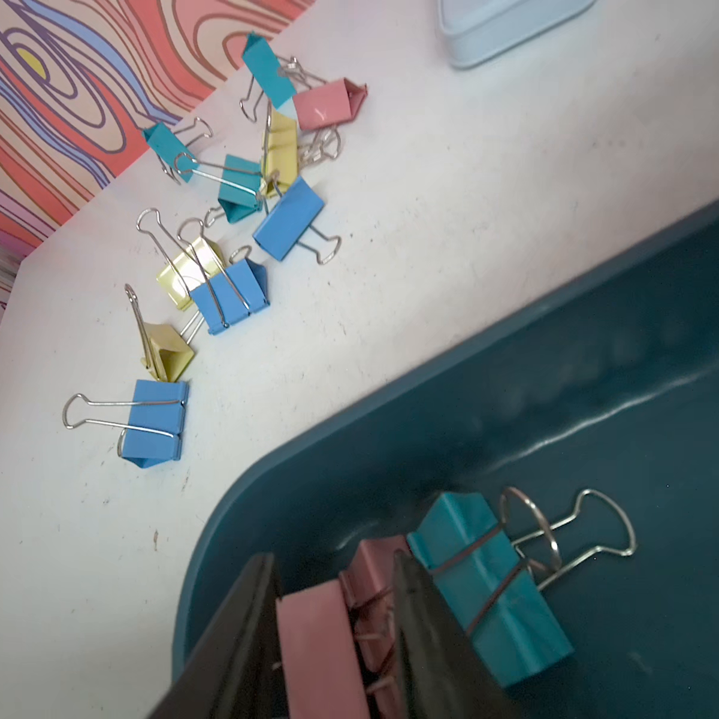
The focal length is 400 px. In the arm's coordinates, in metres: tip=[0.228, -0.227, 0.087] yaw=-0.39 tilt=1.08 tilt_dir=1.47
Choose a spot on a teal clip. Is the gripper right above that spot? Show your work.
Teal clip: pixel (488, 585)
Going straight down, the gripper lands at: (428, 592)
Error right in the image ≈ 0.027 m
Error up in the image ≈ 0.000 m
Image right, in the arm's axes = (cos(yaw), sin(yaw)) = (cos(-0.39), sin(-0.39)) = (0.925, -0.380)
Image up, in the arm's axes = (-sin(yaw), cos(yaw)) = (0.380, 0.925)
Move = error right × image right + error up × image up = 0.027 × (0.925, -0.380) + 0.000 × (0.380, 0.925) = (0.025, -0.010) m
New position = tip + move = (0.228, -0.227) + (0.025, -0.010) = (0.253, -0.237) m
Length of the move = √(0.025² + (-0.010)²) = 0.027 m
Lined up (within 0.02 m)? 0.027 ≥ 0.02, so no
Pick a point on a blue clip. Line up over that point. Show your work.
Blue clip: pixel (154, 419)
Going straight down, the gripper lands at: (428, 592)
Error right in the image ≈ -0.166 m
Error up in the image ≈ 0.095 m
Image right, in the arm's axes = (cos(yaw), sin(yaw)) = (cos(-0.39), sin(-0.39)) = (0.925, -0.380)
Image up, in the arm's axes = (-sin(yaw), cos(yaw)) = (0.380, 0.925)
Move = error right × image right + error up × image up = -0.166 × (0.925, -0.380) + 0.095 × (0.380, 0.925) = (-0.117, 0.151) m
New position = tip + move = (0.228, -0.227) + (-0.117, 0.151) = (0.111, -0.076) m
Length of the move = √((-0.117)² + 0.151²) = 0.191 m
Already lined up (within 0.02 m)? 0.191 ≥ 0.02, so no
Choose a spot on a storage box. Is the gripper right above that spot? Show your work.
Storage box: pixel (562, 350)
Going straight down, the gripper lands at: (428, 592)
Error right in the image ≈ 0.064 m
Error up in the image ≈ 0.058 m
Image right, in the arm's axes = (cos(yaw), sin(yaw)) = (cos(-0.39), sin(-0.39)) = (0.925, -0.380)
Image up, in the arm's axes = (-sin(yaw), cos(yaw)) = (0.380, 0.925)
Move = error right × image right + error up × image up = 0.064 × (0.925, -0.380) + 0.058 × (0.380, 0.925) = (0.081, 0.029) m
New position = tip + move = (0.228, -0.227) + (0.081, 0.029) = (0.309, -0.198) m
Length of the move = √(0.081² + 0.029²) = 0.086 m
Lined up (within 0.02 m)? 0.086 ≥ 0.02, so no
